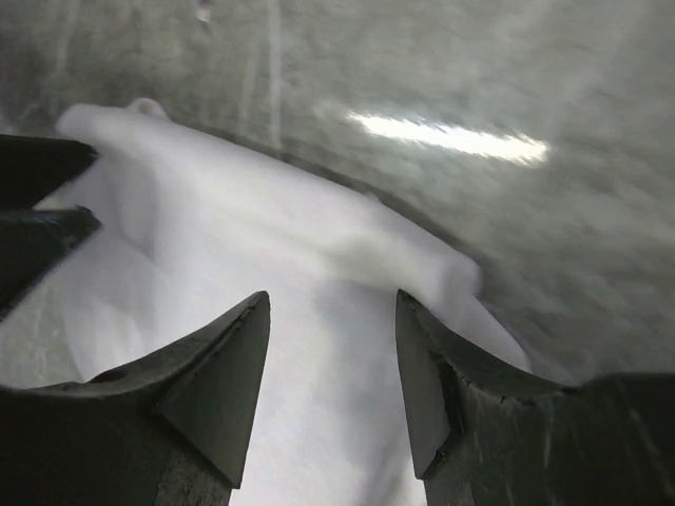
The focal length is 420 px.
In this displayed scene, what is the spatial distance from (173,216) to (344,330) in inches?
4.35

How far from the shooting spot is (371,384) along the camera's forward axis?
15.5 centimetres

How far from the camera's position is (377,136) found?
151mm

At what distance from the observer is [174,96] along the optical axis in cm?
21.6

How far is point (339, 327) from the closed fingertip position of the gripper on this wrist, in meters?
0.016

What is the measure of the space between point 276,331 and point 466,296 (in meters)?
0.085

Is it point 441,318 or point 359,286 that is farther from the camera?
point 359,286

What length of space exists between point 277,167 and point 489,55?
8.5cm

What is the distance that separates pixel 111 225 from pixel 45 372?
297 millimetres

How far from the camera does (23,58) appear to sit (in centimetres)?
31.8

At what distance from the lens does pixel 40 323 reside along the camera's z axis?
0.417 meters

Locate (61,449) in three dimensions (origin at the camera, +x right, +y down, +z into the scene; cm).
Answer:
(-3.3, 2.3, 4.8)

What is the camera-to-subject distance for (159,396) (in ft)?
0.212

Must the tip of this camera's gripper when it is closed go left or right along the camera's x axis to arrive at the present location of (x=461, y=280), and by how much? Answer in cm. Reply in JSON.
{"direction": "right", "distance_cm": 4.1}

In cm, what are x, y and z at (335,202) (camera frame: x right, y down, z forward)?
(-0.3, -1.7, 14.5)

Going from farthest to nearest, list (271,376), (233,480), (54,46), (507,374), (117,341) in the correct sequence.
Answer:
1. (54,46)
2. (117,341)
3. (271,376)
4. (233,480)
5. (507,374)

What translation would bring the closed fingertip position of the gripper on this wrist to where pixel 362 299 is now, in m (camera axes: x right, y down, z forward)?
(0.011, -0.001, 0.003)

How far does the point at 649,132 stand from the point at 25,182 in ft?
1.021

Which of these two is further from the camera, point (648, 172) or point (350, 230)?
point (350, 230)

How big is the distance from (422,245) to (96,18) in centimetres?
25.0

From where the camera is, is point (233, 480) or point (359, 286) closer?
point (233, 480)

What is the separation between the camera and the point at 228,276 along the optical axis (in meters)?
0.196

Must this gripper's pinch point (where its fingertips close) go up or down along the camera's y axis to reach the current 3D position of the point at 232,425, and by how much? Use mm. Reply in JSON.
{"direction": "down", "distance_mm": 25}

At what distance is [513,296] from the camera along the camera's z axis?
0.132m

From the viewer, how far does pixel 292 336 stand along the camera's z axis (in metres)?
0.174

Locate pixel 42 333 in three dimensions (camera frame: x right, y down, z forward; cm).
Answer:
(-30.9, 8.4, 41.8)

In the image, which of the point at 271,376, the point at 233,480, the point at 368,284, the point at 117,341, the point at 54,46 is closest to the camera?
the point at 233,480
